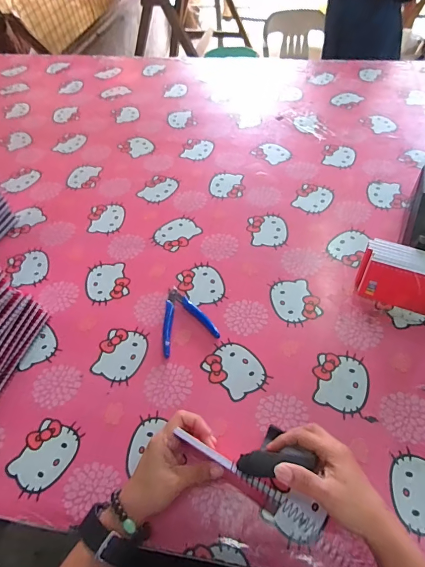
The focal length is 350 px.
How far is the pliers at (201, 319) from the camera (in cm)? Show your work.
Edge pixels: (169, 290), (169, 357)
Physical size across the line of sight ~ 10.5 cm
Size in pixels = 357 - 290 = 67 px
Distance from the camera = focal length * physical size / size in pixels = 350 * 10.5 / 67 = 54.9 cm
